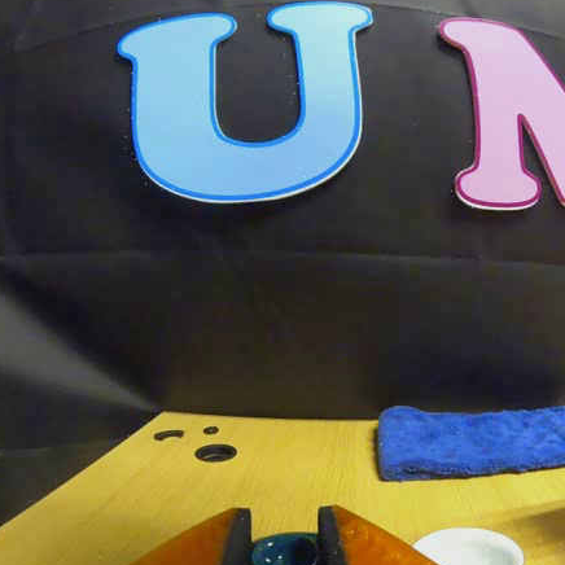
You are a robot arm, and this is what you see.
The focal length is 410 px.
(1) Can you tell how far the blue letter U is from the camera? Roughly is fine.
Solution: It's about 45 cm away.
